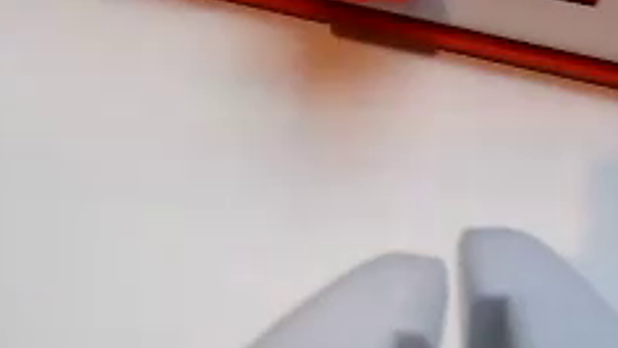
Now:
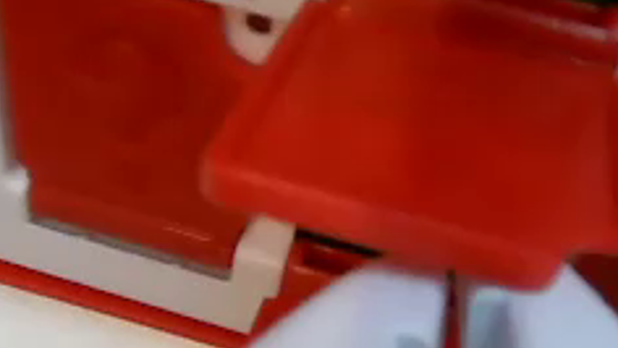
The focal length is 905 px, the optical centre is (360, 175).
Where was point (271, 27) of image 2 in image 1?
out of view
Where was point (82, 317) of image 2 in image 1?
[169, 7]
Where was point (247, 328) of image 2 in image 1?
out of view
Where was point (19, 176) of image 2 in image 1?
out of view
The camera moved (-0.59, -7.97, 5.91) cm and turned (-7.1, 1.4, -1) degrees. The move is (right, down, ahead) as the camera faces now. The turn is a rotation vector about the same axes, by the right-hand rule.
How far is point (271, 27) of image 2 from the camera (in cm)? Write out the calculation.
Match in image 1: out of view, so can't triangulate
Depth by eye ≈ 8.6 cm
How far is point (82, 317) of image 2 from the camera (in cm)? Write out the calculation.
Match in image 1: (169, 7)
Lens distortion: small
Corrected for the turn = (169, 7) rotated by (7.1, -1.4, 1) degrees = (143, -117)
Shift in y = -117 − 317 = -434 px
Pixels from centre = -117 − 175 = -292 px
Depth = (focal length × move down − pixels from centre × move ahead) ÷ shift = (905 × (-7.97) − (-292) × 5.91) ÷ (-434) = (-7212.85 − (-1725.72)) ÷ (-434) = -5487.13 ÷ (-434) = 12.6 cm
